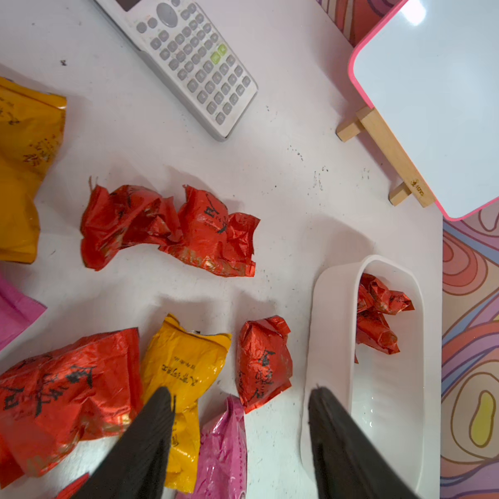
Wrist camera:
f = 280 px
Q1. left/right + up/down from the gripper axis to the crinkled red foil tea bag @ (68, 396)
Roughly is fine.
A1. Left: 9 centimeters and down: 5 centimeters.

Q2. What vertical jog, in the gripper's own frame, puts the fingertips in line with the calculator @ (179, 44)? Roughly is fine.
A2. Up: 12 centimeters.

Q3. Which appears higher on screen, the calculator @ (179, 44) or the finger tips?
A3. The calculator @ (179, 44).

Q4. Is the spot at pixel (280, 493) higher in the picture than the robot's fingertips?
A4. No.

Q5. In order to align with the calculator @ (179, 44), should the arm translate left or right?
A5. Left.

